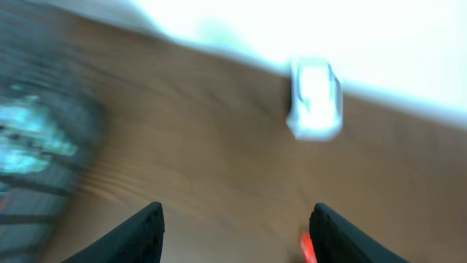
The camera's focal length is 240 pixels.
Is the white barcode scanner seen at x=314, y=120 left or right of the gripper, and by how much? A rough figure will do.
149 mm right
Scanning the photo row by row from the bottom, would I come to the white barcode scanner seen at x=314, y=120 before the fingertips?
no
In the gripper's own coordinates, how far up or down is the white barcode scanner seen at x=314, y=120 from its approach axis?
106 mm down
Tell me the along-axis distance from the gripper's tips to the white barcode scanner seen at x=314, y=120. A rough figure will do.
~342 mm
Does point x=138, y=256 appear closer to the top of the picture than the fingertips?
no
